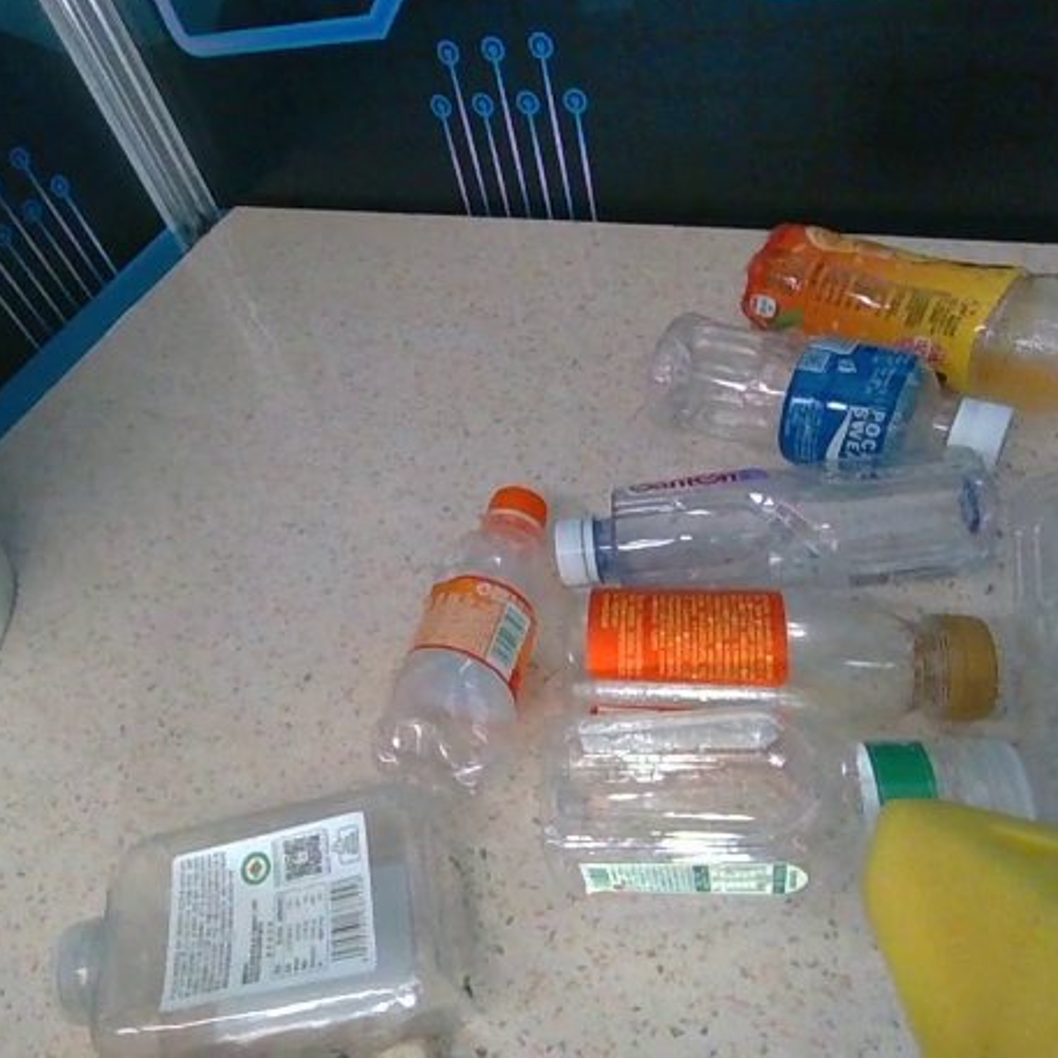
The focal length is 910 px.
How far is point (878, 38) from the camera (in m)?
0.494
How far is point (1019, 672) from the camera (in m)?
0.329
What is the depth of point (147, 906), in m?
0.358
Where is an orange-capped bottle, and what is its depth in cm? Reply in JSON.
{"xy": [466, 654], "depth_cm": 38.2}
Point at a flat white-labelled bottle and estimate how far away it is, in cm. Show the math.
Pixel: (269, 920)
Endpoints: (61, 993), (460, 899)
Span in pixels = √((460 − 61)² + (993 − 899)²) = 410 px
Actual span ≈ 16.1 cm
Depth = focal length × actual span ÷ span in pixels = 910 × 16.1 ÷ 410 = 35.7 cm
